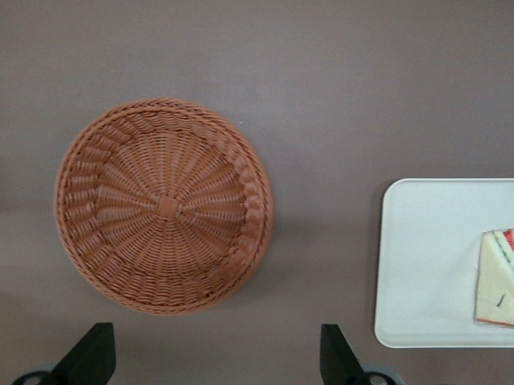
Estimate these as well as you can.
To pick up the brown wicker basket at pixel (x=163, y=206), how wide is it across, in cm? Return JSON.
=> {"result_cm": 29.1}
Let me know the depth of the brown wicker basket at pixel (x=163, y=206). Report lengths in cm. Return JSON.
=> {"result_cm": 50.2}
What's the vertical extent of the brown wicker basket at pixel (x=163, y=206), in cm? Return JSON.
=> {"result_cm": 5.9}
